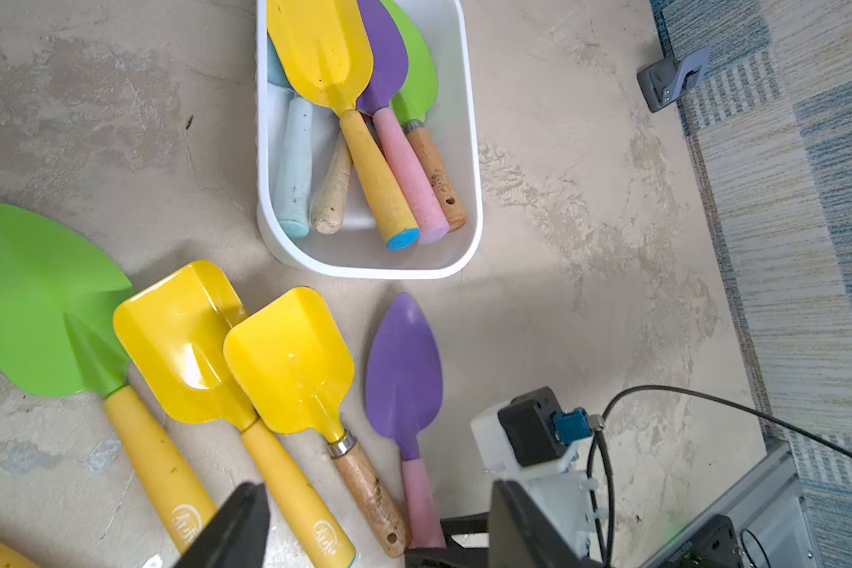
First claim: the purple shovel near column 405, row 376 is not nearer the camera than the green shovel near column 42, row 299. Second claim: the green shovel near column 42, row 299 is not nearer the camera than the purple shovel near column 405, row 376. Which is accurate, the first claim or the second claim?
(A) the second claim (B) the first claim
B
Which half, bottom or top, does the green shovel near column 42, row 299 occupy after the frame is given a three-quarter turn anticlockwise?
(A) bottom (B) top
B
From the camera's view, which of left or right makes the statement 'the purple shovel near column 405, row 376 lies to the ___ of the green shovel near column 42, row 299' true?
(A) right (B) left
A
